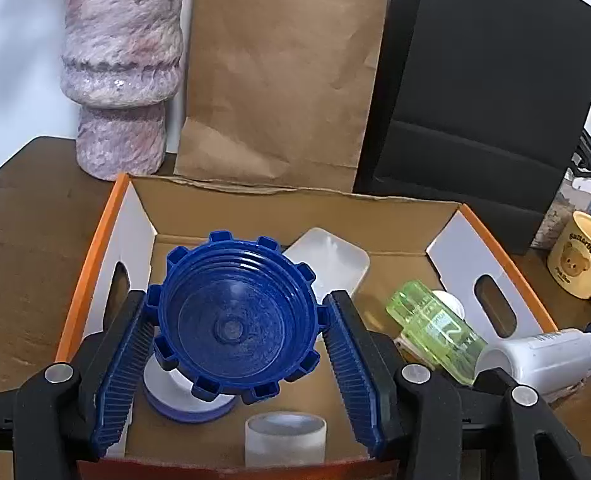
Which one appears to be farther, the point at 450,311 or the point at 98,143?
the point at 98,143

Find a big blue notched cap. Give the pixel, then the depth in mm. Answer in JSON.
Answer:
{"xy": [235, 313], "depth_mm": 121}

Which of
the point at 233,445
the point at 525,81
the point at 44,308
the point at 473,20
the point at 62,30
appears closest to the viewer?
the point at 233,445

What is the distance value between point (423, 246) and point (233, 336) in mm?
319

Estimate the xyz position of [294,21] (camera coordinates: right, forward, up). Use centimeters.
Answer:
(0.5, 33.9, 21.2)

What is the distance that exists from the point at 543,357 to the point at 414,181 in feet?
0.945

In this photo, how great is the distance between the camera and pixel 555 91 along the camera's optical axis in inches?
13.06

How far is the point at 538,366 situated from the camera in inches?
4.90

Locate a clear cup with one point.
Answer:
[285, 436]

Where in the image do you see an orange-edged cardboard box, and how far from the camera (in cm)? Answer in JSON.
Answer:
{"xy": [88, 275], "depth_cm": 19.3}

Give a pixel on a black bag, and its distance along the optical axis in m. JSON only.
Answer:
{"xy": [484, 93], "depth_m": 0.339}

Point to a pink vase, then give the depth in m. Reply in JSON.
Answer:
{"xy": [122, 67], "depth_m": 0.301}

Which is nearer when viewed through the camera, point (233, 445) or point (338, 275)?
point (233, 445)

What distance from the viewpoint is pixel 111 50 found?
0.285 metres

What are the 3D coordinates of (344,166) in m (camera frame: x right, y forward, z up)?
(0.054, 0.417, 0.078)

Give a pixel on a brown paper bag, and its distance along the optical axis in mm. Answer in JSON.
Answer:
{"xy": [276, 67], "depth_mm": 362}

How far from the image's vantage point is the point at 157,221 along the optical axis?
1.043 ft

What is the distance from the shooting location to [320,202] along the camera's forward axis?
0.336 meters

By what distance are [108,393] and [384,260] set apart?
33.9 cm

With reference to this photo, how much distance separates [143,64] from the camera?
0.310 metres

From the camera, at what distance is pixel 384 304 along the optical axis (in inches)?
13.14

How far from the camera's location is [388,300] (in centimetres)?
34.0

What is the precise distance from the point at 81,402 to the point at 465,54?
0.387 metres
